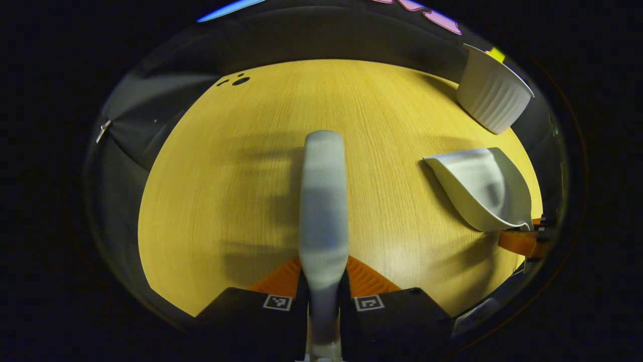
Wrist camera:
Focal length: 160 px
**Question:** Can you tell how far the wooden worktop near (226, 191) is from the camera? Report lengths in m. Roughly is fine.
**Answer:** I'd say 0.18 m.

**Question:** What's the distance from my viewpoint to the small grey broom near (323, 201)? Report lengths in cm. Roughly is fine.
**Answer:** That's 12 cm.

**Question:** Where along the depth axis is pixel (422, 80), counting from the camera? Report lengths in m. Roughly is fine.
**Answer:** The depth is 0.31 m.

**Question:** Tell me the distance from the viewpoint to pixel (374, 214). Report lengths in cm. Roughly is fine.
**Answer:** Roughly 17 cm from the viewpoint.

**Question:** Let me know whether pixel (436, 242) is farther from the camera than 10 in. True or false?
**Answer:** false

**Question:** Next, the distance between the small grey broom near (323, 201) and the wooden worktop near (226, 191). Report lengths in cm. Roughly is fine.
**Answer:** Looks like 14 cm.

